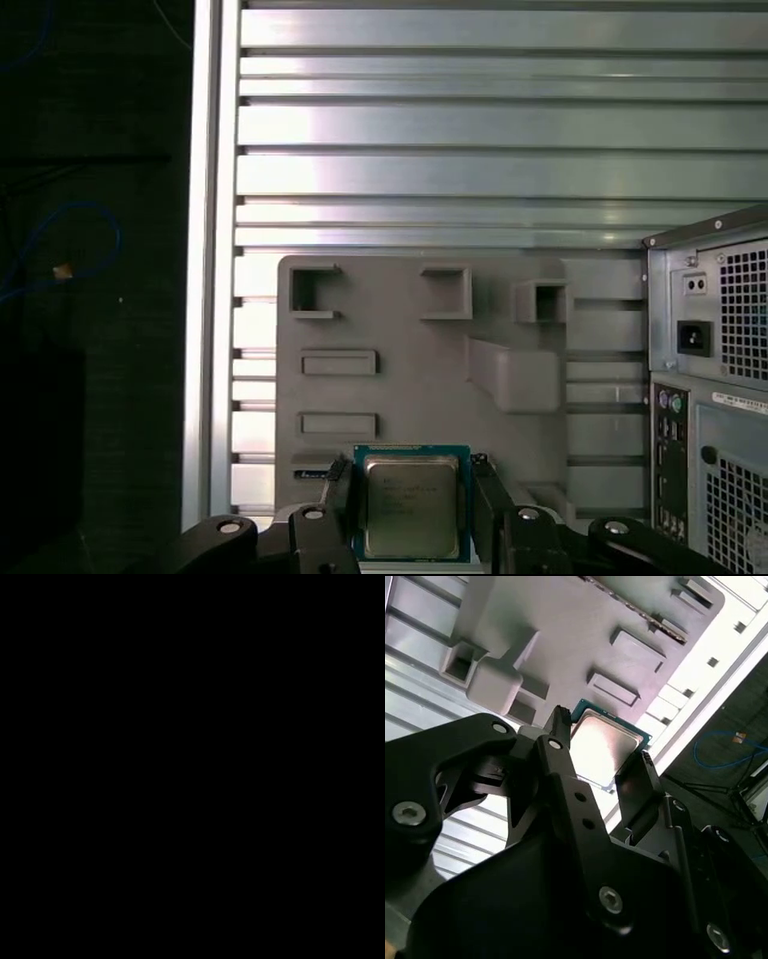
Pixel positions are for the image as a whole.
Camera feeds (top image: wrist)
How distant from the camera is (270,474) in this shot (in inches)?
14.22

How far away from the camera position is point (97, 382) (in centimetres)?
120.5

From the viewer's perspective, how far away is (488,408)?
1.164 ft

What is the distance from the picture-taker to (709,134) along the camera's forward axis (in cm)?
36.9

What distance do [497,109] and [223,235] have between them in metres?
0.24

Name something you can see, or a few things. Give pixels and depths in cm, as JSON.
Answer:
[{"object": "cpu", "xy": [412, 507], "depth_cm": 13.7}]

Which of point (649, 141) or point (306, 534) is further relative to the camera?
point (649, 141)

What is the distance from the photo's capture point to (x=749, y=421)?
0.26 metres

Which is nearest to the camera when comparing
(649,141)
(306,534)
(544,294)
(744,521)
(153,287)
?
(306,534)

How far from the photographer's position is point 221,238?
1.209ft

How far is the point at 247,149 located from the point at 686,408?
0.37 meters

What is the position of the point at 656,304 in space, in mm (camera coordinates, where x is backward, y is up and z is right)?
(-355, -10, 205)

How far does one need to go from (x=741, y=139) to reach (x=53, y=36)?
1.57 metres

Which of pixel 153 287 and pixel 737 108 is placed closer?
pixel 737 108

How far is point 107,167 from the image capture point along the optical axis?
1238mm

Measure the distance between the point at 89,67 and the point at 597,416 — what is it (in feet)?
4.84

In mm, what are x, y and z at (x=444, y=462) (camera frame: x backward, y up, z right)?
(-138, -50, 18)

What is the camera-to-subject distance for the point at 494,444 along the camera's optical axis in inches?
13.94
